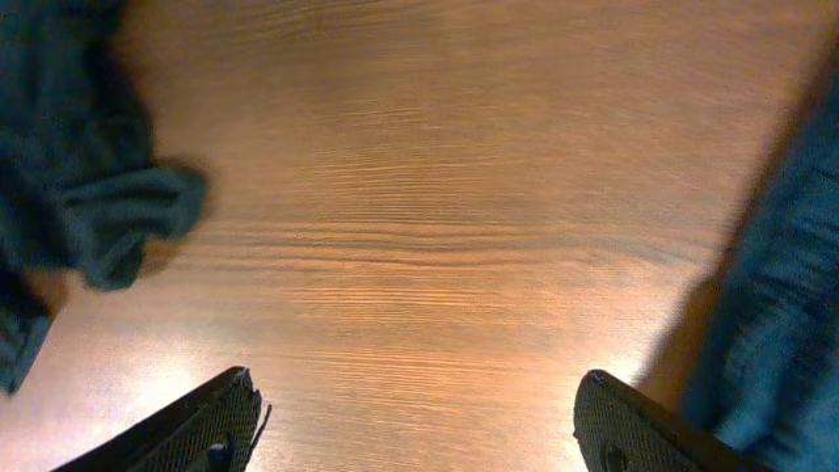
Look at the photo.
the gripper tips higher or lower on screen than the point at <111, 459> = Higher
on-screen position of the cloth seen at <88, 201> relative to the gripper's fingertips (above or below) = Above
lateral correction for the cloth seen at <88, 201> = Left
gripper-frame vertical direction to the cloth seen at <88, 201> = Down
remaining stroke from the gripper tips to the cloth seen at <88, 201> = 23.6 centimeters
